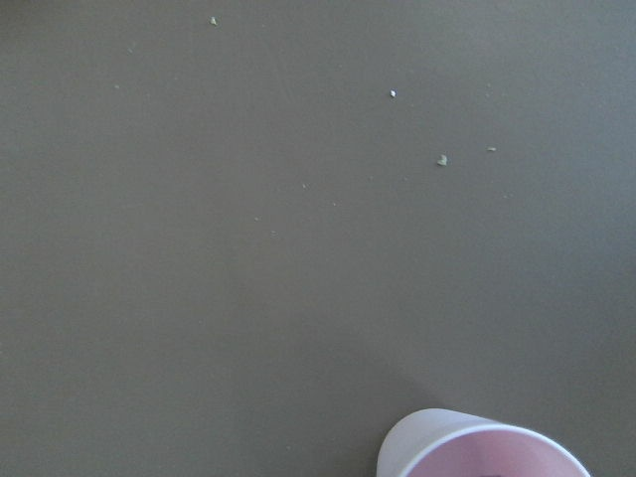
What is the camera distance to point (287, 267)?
0.807ft

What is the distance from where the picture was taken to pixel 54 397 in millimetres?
235

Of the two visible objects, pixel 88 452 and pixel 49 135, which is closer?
pixel 88 452

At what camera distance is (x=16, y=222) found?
0.820ft

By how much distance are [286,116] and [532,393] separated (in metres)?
0.196

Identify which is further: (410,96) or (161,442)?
(410,96)

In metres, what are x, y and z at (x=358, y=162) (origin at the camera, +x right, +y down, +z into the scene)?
(0.022, -0.044, 0.255)

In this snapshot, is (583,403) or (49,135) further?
(49,135)

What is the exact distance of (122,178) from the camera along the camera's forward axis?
25.4cm

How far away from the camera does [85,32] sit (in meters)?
0.268

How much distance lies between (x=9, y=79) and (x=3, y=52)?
0.018 meters

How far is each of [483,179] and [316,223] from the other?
0.311ft

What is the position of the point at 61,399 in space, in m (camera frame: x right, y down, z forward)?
(-0.131, 0.081, 0.235)

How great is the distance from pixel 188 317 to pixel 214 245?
0.040m

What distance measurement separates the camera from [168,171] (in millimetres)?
255

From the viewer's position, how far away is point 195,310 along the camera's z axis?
0.242 m

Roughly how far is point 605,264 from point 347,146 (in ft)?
0.500

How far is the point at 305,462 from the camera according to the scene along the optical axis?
0.230m

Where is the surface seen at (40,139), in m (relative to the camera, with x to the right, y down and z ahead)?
(-0.155, -0.057, 0.258)

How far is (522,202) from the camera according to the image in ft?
0.826

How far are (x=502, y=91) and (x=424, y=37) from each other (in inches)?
2.15
